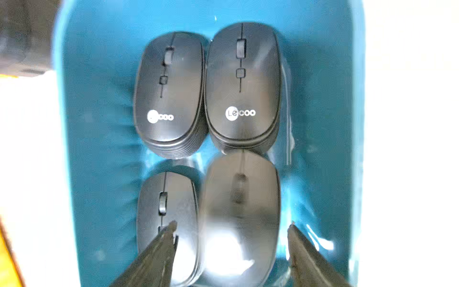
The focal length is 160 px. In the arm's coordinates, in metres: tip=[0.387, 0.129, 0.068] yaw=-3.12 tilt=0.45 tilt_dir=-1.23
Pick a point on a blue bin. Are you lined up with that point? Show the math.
Blue bin: at (104, 32)
Spot straight below the gripper: (229, 234)
Offset right in the picture: about -0.086 m
Offset up in the picture: about 0.119 m
Picture right, in the arm's axes = (cos(yaw), sin(yaw)) = (cos(-3.12), sin(-3.12)) = (-1.000, -0.022)
Picture up, in the arm's axes = (-sin(yaw), cos(yaw)) = (0.022, -1.000)
Move = offset right * picture right + offset up * picture up = -0.086 * (-1.000, -0.022) + 0.119 * (0.022, -1.000) = (0.089, -0.117) m
Target = tip + move = (0.387, 0.129) + (0.089, -0.117) = (0.476, 0.012) m
Distance to move = sqrt(0.089^2 + (-0.117)^2) = 0.147 m
Lined up (within 0.02 m)? 0.147 >= 0.02, so no
